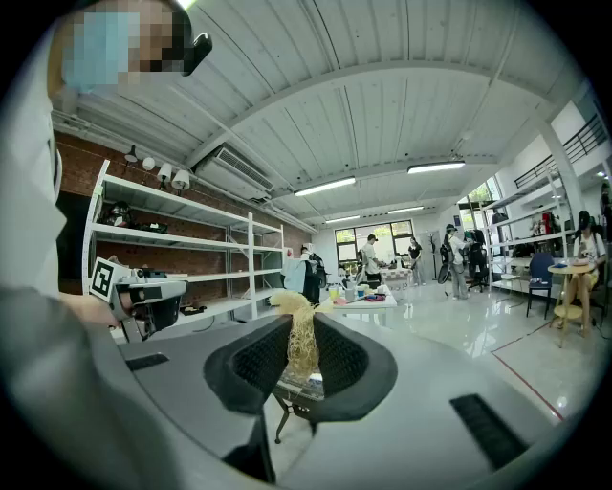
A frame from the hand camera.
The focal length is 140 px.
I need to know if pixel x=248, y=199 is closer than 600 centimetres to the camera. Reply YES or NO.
YES.

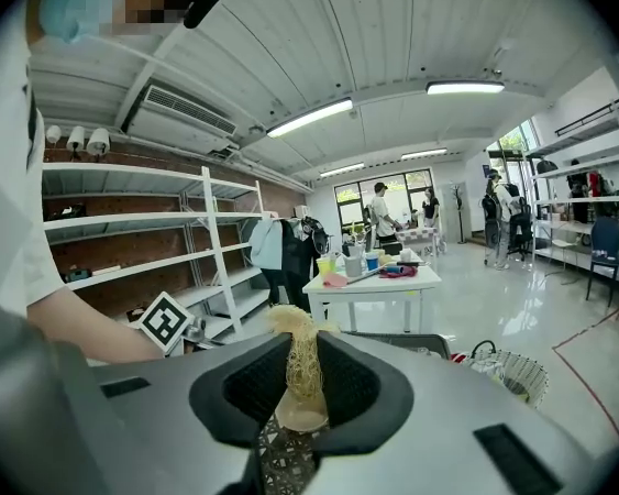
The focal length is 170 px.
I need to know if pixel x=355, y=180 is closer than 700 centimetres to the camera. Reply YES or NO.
YES.

